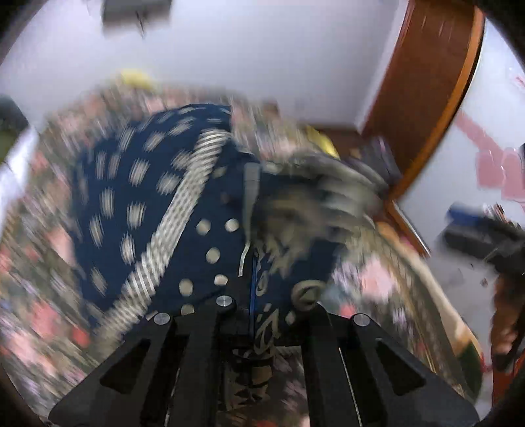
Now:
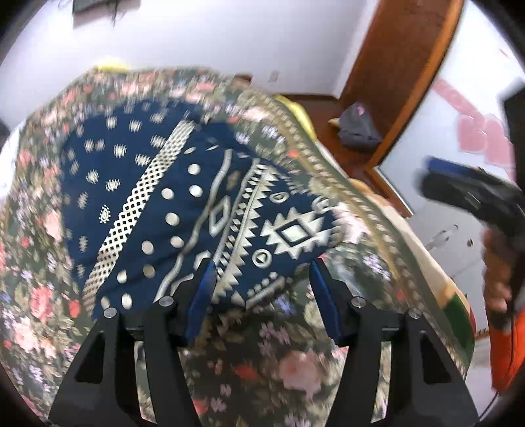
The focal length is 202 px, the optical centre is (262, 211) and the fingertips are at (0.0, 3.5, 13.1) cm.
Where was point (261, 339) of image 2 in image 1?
[285, 396]
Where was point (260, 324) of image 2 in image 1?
[285, 382]
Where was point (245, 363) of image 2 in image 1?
[267, 418]
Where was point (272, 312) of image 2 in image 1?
[298, 370]
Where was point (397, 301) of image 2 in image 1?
[418, 353]
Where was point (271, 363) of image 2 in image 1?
[294, 417]
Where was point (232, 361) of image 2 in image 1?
[255, 416]
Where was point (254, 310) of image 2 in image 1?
[282, 368]
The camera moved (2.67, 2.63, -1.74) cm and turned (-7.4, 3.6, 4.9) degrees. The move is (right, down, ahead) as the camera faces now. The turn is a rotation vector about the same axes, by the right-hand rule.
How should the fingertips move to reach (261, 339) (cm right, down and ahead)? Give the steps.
In image 1: (285, 396)
Lens distortion: too large to triangulate
Estimated depth ≈ 15.9 cm
Right of the camera ≈ -0.1 cm
Down from the camera ≈ 11.9 cm
From the fingertips = (right, down, depth) − fingertips = (-0.1, 11.9, 15.9) − (0.0, 3.5, 13.1) = (-0.1, 8.4, 2.8) cm
Between the fingers? no
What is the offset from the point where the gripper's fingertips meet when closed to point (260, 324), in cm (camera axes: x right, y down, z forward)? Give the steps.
In image 1: (285, 382)
Lens distortion: too large to triangulate
Estimated depth ≈ 16.8 cm
Right of the camera ≈ -0.2 cm
Down from the camera ≈ 10.7 cm
From the fingertips = (right, down, depth) − fingertips = (-0.2, 10.7, 16.8) − (0.0, 3.5, 13.1) = (-0.2, 7.2, 3.7) cm
Between the fingers? no
